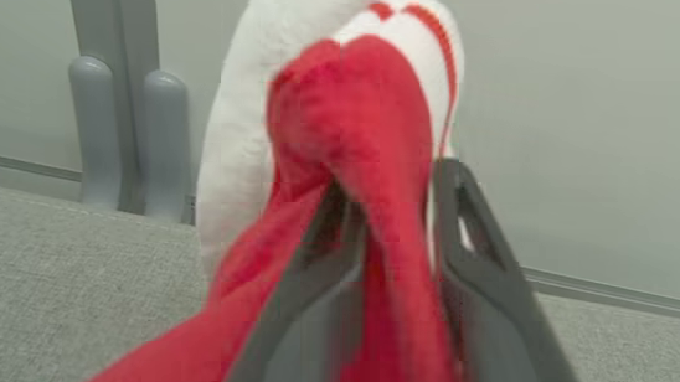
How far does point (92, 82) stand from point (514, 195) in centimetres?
40.6

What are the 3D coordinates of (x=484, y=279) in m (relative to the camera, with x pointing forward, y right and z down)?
(0.077, 0.018, 0.011)

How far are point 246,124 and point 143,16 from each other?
0.411m

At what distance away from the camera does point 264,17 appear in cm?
14.2

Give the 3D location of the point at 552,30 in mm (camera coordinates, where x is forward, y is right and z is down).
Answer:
(457, 166, -125)

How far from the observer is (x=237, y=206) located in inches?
5.97

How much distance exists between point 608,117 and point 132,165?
1.530 ft

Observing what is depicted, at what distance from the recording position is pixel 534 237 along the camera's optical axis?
2.037 ft

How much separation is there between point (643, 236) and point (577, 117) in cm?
17.2

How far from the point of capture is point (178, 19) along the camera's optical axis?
50.5 centimetres

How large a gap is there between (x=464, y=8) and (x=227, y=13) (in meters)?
0.192

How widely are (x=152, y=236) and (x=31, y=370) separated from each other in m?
0.082

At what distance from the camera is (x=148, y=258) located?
0.941 ft

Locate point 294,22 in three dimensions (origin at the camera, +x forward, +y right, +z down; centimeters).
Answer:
(13.8, -1.0, -3.9)

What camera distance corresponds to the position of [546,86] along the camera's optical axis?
1.617 ft

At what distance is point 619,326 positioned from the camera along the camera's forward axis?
0.994 feet

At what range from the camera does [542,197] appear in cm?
58.1

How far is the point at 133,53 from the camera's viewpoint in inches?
21.21
